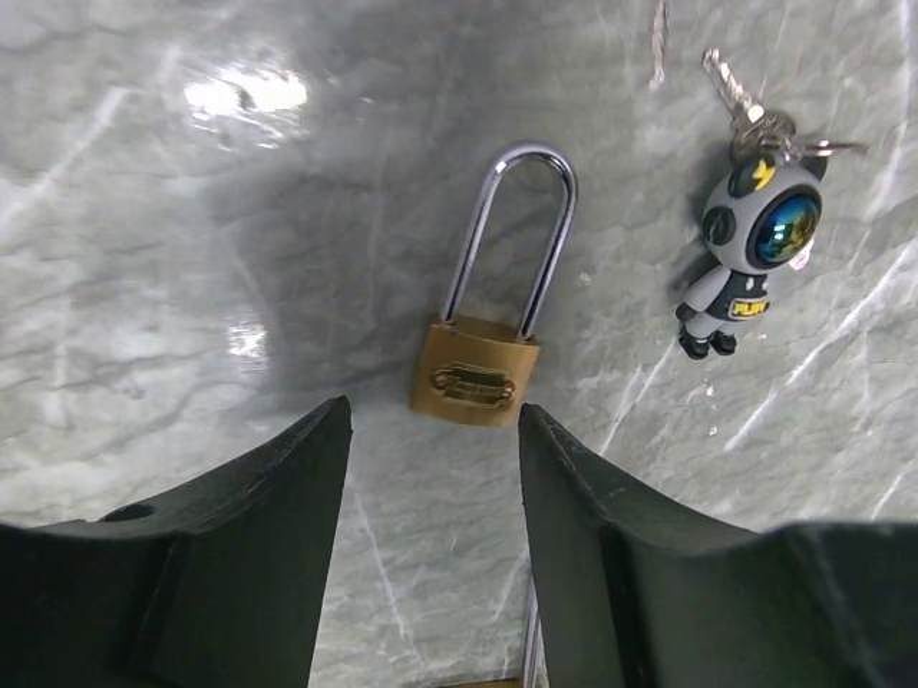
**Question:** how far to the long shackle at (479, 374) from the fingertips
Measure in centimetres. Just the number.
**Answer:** 1.6

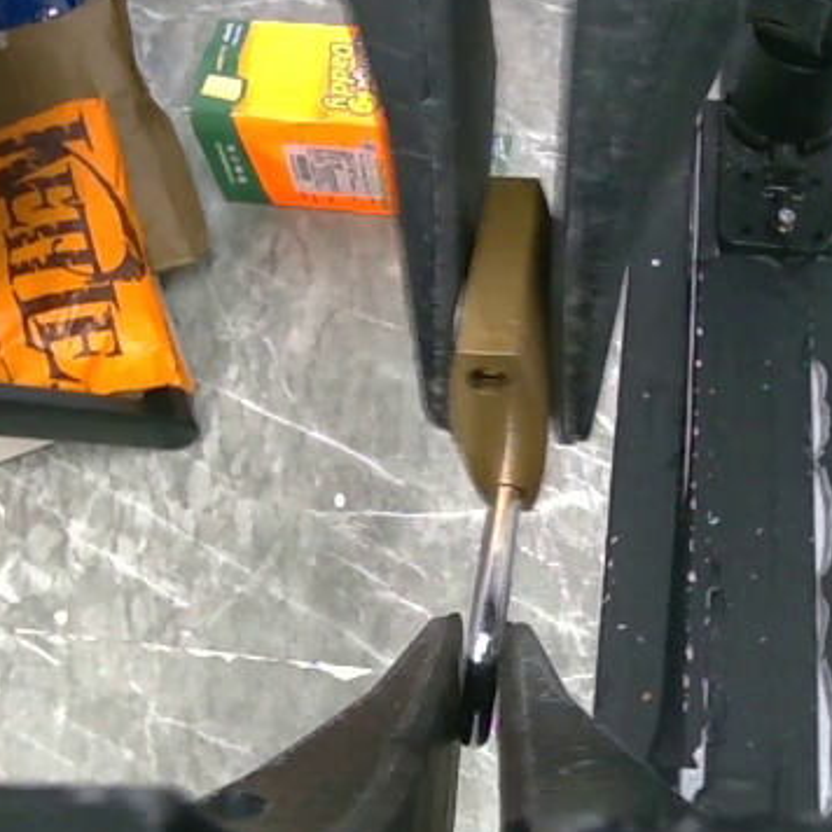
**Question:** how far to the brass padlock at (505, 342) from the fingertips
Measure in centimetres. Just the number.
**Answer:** 5.5

